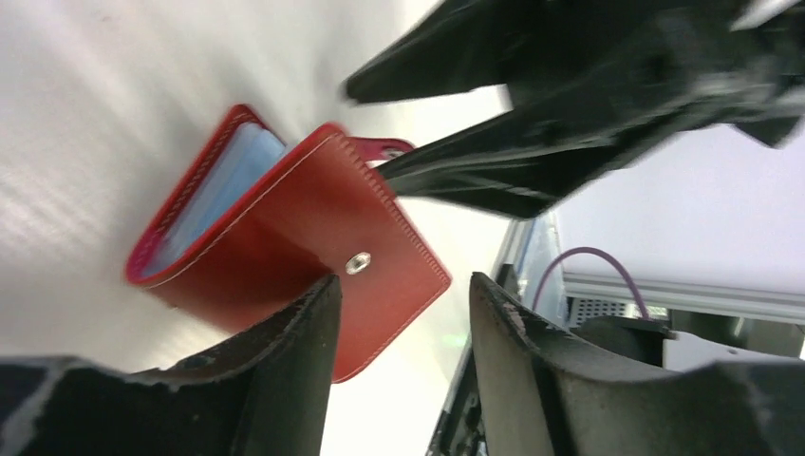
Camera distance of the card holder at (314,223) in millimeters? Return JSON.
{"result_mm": 132}
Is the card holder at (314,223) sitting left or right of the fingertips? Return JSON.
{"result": "left"}
